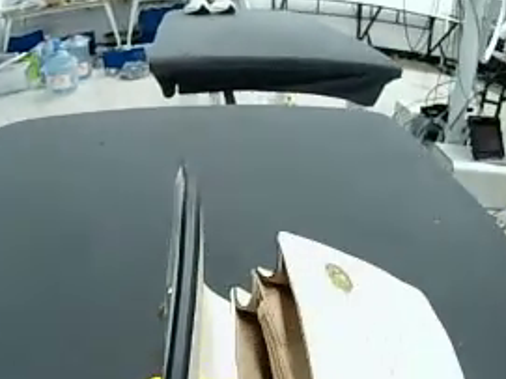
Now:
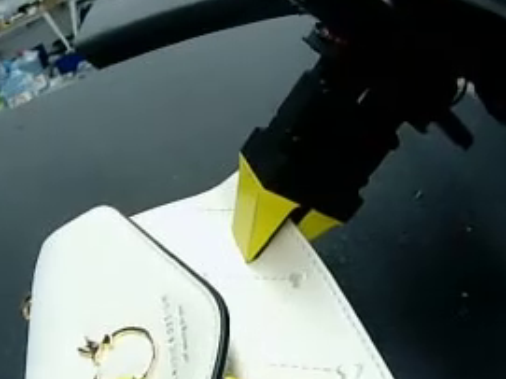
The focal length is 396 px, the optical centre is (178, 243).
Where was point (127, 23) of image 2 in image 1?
[205, 55]
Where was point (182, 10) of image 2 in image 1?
[259, 60]
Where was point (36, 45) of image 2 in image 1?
[88, 31]
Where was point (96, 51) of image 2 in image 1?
[165, 72]
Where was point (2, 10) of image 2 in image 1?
out of view
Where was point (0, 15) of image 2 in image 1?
out of view
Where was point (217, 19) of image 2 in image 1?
[289, 79]
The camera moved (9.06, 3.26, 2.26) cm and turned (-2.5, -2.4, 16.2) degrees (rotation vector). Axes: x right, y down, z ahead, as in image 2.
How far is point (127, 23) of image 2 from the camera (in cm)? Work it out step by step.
In image 1: (205, 55)
Lens distortion: too large to triangulate
Estimated depth ≈ 88.8 cm
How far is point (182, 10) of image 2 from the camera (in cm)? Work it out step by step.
In image 1: (259, 60)
Lens distortion: too large to triangulate
Estimated depth ≈ 86.2 cm
